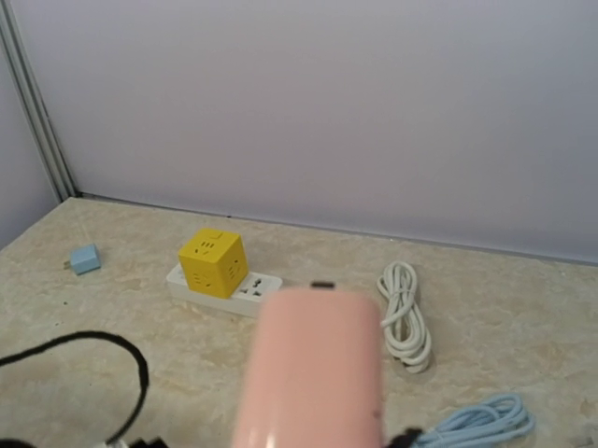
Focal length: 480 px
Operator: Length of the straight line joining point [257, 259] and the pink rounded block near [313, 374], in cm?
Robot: It's about 60.8 cm.
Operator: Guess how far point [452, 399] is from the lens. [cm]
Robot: About 45.2 cm from the camera.
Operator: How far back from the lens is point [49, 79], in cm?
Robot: Point [49, 79] sits about 82.4 cm away.
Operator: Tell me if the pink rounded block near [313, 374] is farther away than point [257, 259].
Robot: no
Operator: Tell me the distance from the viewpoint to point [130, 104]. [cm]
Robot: The camera is 78.1 cm from point [130, 104].
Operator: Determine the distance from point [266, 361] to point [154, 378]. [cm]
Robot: 48.5 cm
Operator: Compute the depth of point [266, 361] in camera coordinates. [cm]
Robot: Its depth is about 8.6 cm.
